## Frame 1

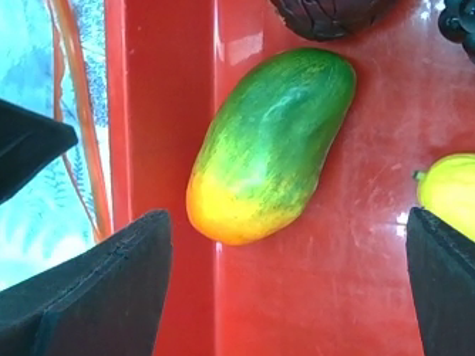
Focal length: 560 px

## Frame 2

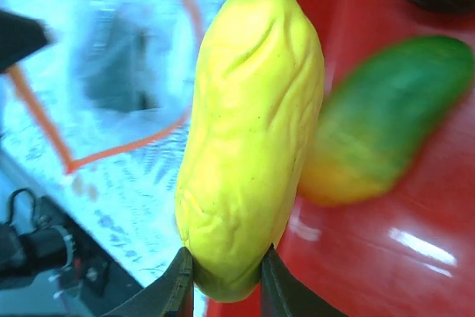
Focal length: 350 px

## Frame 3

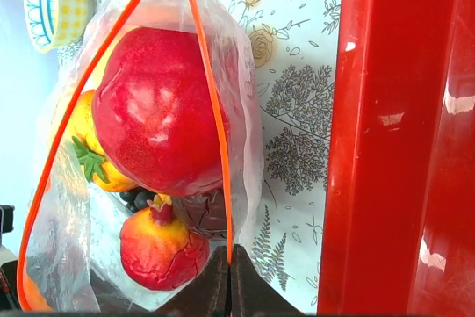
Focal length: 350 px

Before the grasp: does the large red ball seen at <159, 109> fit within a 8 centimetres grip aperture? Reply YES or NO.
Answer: YES
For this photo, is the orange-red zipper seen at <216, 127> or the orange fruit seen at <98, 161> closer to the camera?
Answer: the orange-red zipper
